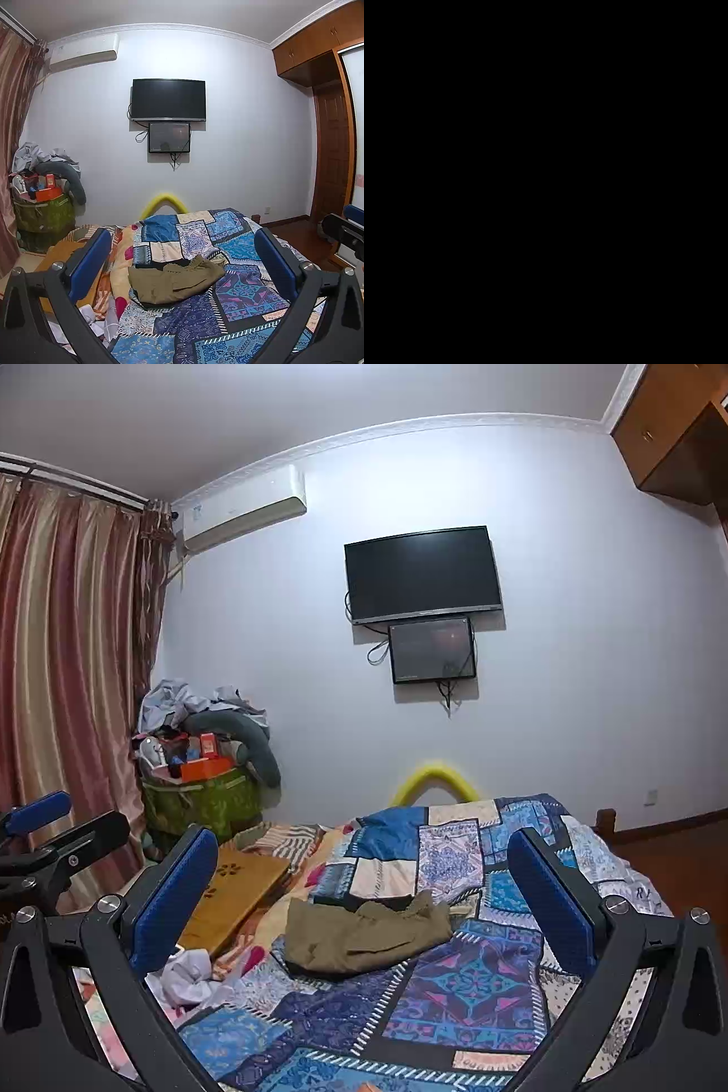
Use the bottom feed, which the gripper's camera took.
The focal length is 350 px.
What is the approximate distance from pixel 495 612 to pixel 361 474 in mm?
1098

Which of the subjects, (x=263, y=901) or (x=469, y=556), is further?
(x=469, y=556)

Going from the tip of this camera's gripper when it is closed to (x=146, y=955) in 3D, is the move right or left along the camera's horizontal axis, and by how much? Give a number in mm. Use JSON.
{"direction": "left", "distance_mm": 61}

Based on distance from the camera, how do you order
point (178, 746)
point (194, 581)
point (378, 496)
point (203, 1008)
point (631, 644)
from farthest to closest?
point (194, 581), point (178, 746), point (378, 496), point (631, 644), point (203, 1008)

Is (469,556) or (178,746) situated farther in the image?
(178,746)

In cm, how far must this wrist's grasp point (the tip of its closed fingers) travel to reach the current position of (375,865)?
79.3

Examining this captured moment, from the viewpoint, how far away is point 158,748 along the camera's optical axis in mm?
1791

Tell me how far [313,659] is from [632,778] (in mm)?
1897

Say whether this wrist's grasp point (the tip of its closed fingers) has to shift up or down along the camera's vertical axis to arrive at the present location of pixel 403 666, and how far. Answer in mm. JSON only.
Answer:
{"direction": "up", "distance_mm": 336}

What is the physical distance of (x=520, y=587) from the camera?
4.925ft

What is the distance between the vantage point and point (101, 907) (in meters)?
0.068

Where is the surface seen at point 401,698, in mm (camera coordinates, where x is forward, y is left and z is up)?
(1738, -190, 148)

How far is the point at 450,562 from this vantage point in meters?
1.516

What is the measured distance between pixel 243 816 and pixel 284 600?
1225 millimetres

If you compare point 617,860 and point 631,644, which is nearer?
point 617,860

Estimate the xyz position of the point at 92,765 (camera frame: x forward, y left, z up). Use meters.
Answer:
(1.388, 1.409, -0.188)

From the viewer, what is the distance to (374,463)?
157.6 centimetres

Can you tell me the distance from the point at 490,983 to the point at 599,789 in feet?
5.231

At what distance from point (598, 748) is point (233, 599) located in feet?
7.386

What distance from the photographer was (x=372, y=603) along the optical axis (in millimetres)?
1636

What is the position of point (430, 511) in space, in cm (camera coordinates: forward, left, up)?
(155.1, -35.2, 114.8)

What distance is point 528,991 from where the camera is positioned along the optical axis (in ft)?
1.089

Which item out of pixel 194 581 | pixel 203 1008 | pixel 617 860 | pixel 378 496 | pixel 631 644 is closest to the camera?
pixel 203 1008

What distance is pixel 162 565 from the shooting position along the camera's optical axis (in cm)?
191.8

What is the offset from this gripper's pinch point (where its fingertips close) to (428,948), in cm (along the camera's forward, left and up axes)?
(32.2, -10.2, -30.1)

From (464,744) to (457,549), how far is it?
973mm

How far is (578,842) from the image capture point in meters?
0.688
